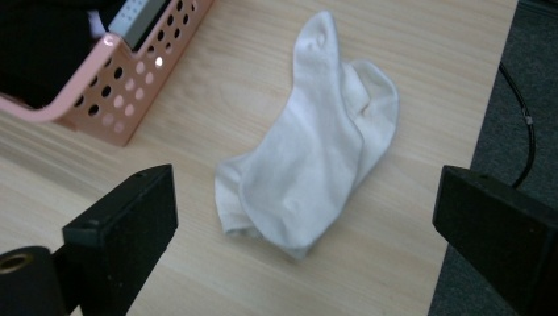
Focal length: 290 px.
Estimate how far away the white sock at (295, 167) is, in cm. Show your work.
True size: about 17.3 cm
Opposite edges: (254, 236), (362, 60)
Size in pixels = sqrt((362 - 254)^2 + (236 - 60)^2) = 206 px
Distance from the camera = focal length * true size / size in pixels = 290 * 17.3 / 206 = 24.4 cm
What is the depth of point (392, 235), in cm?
21.3
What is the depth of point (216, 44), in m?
0.26
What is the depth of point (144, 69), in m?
0.22
